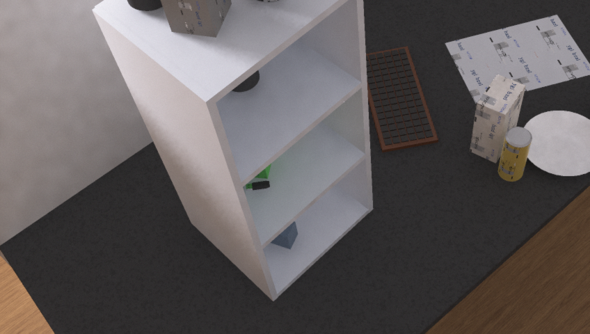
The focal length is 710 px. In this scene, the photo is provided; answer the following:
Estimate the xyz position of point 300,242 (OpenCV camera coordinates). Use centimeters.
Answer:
(1.1, 16.0, 149.9)

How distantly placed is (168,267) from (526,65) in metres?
0.97

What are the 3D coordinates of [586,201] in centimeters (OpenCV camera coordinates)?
(92.0, 10.9, 224.1)

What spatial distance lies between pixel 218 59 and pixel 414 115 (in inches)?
30.84

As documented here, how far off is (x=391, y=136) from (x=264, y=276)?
48.2cm

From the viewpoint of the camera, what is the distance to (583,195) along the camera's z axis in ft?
7.39

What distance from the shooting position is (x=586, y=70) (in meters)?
1.69

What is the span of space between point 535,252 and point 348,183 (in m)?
0.92

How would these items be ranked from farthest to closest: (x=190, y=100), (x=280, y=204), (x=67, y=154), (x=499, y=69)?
(x=499, y=69), (x=67, y=154), (x=280, y=204), (x=190, y=100)

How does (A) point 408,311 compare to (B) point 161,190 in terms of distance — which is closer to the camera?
(A) point 408,311

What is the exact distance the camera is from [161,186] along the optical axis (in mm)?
1639

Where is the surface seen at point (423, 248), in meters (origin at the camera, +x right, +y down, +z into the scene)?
(0.267, 0.170, 1.473)

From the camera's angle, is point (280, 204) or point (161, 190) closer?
point (280, 204)

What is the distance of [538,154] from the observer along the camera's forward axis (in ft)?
5.13

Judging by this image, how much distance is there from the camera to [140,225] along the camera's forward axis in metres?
1.59

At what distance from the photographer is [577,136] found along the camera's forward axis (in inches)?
62.26

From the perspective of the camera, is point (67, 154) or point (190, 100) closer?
point (190, 100)

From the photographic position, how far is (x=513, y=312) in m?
2.06

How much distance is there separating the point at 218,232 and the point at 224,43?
52.6cm

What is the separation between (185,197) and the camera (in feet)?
4.73

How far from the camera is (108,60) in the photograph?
4.839 ft

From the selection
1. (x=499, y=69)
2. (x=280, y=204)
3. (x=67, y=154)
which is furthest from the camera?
(x=499, y=69)

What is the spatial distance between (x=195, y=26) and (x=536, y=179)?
2.915 ft
